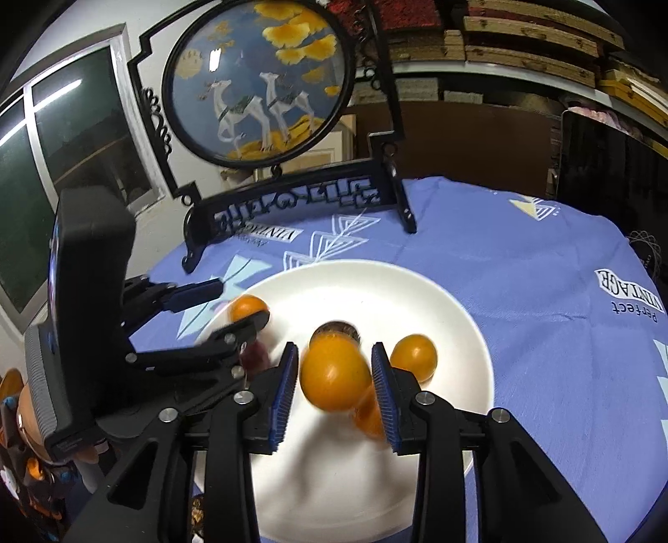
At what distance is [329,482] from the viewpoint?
139 millimetres

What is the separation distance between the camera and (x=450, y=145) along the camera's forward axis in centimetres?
83.2

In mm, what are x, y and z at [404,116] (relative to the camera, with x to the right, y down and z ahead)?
(281, -685, 862)

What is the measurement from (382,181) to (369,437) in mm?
357

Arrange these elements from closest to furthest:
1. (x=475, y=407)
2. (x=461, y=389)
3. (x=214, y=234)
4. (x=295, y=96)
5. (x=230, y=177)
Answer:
(x=475, y=407)
(x=461, y=389)
(x=295, y=96)
(x=214, y=234)
(x=230, y=177)

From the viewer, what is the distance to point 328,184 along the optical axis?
388 mm

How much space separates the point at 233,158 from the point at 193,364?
347mm

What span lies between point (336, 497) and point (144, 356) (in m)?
0.15

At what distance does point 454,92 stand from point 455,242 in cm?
86.0

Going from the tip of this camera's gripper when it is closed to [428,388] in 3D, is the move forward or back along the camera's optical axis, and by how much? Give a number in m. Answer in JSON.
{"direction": "forward", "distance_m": 0.048}

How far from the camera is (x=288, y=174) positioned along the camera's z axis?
1.225 feet

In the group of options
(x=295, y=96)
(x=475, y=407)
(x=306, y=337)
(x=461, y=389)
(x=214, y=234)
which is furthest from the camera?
(x=214, y=234)

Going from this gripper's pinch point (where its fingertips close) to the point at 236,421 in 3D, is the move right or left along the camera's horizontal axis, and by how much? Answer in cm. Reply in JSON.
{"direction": "left", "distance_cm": 3.0}

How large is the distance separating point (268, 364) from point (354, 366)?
12.8cm

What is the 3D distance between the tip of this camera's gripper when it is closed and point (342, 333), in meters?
0.08

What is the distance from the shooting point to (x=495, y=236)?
1.005 feet

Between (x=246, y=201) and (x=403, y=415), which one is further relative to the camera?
(x=246, y=201)

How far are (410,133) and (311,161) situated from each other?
0.50 m

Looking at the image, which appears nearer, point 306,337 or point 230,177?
point 306,337

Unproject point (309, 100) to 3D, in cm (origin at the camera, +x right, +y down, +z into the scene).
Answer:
(-3.7, -26.0, 29.4)

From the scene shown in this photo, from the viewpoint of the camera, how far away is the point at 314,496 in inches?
5.19

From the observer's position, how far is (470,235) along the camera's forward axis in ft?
1.04

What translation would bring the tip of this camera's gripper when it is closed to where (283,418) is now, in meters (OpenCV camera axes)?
(-0.019, 0.009, -0.051)

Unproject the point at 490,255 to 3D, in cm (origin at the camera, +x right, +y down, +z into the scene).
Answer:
(19.5, -3.6, 28.0)

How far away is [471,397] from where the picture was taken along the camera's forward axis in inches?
5.81

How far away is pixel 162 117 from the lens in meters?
0.28
